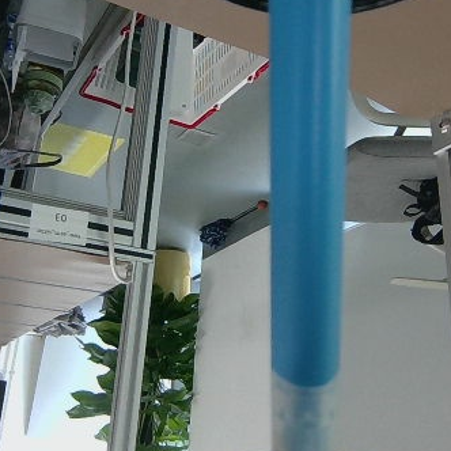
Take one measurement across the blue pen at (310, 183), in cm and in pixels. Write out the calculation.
Actual size ~ 1.2 cm
Endpoints: (271, 183), (344, 183)
Apparent size = 344 - 271 = 73 px
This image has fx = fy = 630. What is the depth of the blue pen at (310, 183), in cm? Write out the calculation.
Depth = focal length * actual size / apparent size = 630 * 1.2 / 73 = 10.4 cm
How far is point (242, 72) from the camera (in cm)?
165.2
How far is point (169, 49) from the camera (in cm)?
114.0
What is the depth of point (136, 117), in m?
1.078
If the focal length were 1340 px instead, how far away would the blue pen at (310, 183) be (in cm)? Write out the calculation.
Depth = focal length * actual size / apparent size = 1340 * 1.2 / 73 = 22.0 cm
